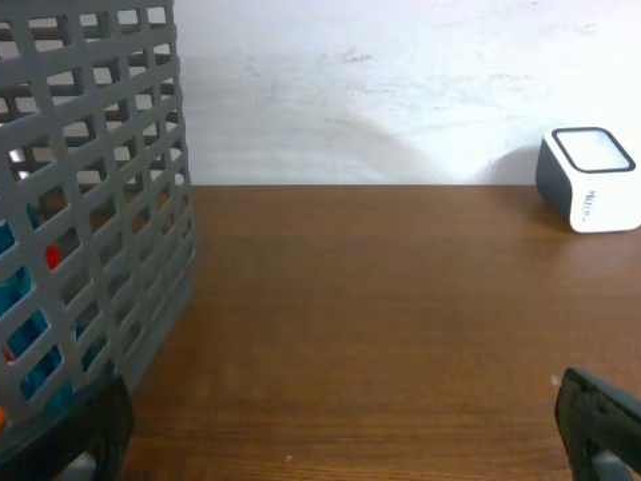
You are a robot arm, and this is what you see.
[request] gap between jaw tips and the basket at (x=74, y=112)? A rough figure will do.
[reply] roughly 18 cm
